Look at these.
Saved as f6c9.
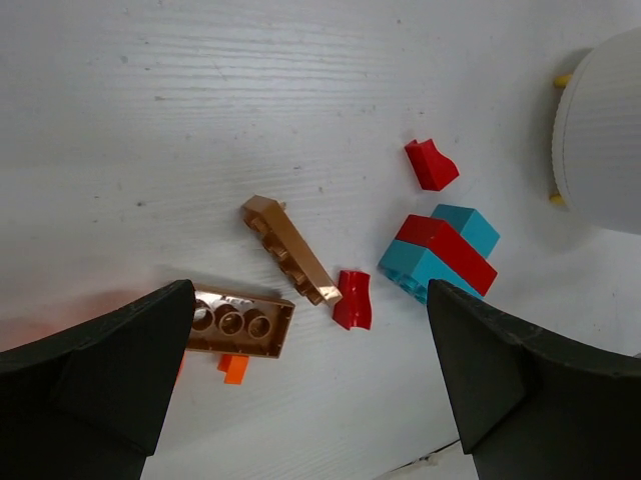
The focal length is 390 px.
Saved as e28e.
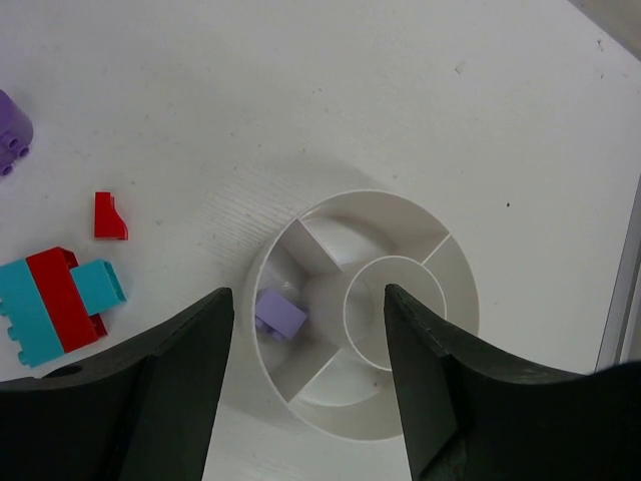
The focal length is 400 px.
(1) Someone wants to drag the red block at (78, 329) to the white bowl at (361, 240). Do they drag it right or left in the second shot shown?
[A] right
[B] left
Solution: [A] right
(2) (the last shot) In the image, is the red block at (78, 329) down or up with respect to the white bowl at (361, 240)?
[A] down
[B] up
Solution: [A] down
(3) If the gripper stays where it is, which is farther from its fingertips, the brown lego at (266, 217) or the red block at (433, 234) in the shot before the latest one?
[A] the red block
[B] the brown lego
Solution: [A] the red block
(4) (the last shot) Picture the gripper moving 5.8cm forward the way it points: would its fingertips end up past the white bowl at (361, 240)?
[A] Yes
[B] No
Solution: [B] No
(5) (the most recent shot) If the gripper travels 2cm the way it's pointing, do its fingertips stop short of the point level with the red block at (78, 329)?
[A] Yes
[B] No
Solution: [A] Yes
